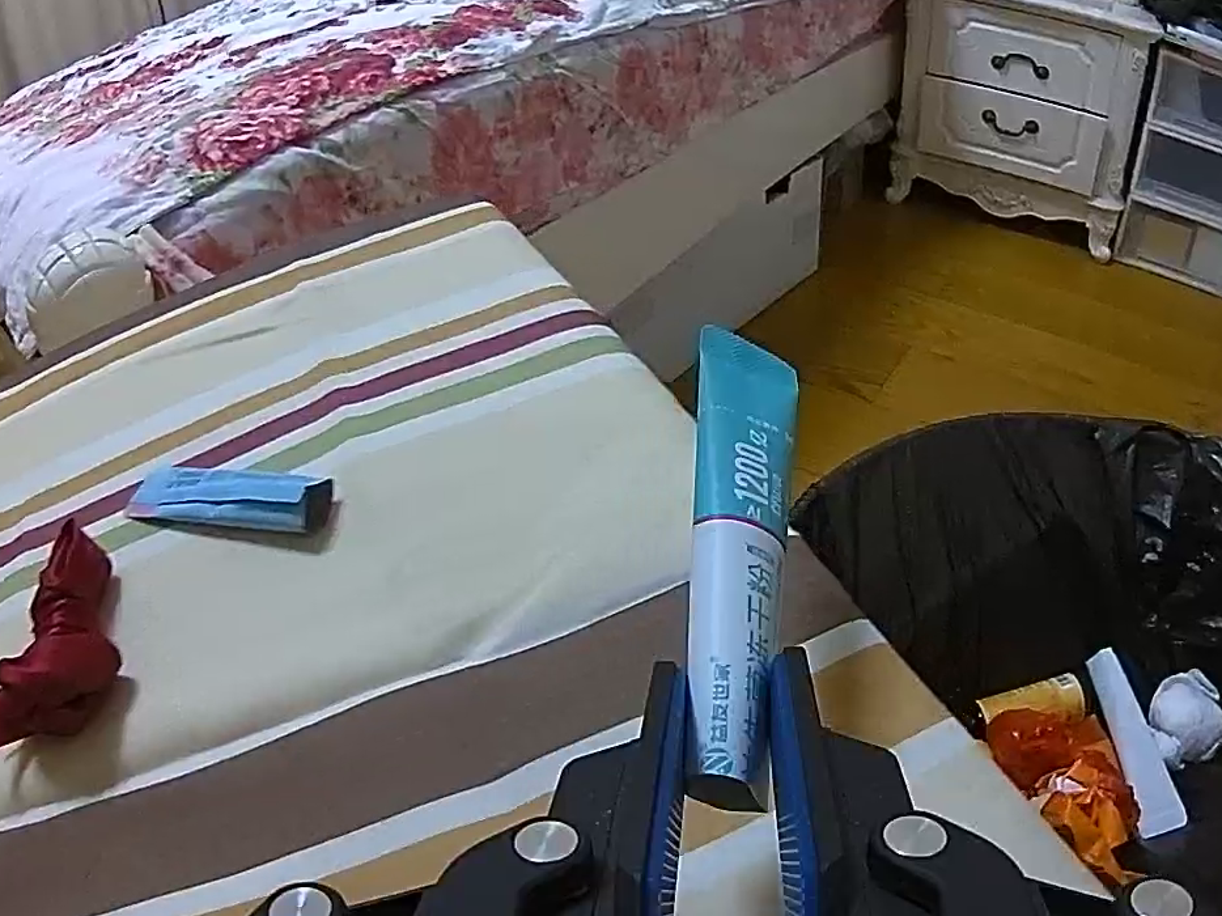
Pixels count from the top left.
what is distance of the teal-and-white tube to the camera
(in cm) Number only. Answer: 15.5
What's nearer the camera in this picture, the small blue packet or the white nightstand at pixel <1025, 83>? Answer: small blue packet
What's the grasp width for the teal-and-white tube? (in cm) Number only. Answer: 1.5
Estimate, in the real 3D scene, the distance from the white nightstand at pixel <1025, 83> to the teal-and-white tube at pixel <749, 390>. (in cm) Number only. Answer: 162.6
